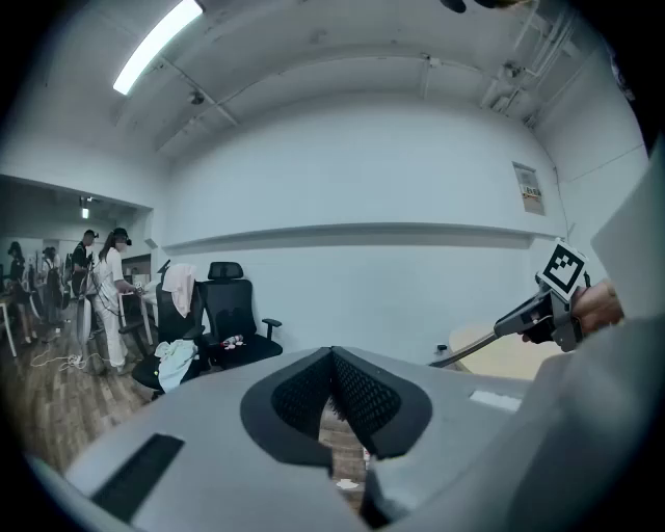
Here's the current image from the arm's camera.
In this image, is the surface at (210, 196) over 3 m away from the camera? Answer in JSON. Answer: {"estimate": false}
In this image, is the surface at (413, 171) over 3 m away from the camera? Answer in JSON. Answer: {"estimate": false}
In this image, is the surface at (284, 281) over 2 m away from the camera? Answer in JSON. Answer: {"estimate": false}
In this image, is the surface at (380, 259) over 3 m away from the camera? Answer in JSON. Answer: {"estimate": false}
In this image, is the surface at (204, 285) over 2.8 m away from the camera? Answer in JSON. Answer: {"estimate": false}
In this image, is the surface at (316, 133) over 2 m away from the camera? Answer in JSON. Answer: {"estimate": false}
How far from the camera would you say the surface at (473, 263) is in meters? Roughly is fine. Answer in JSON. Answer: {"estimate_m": 1.1}
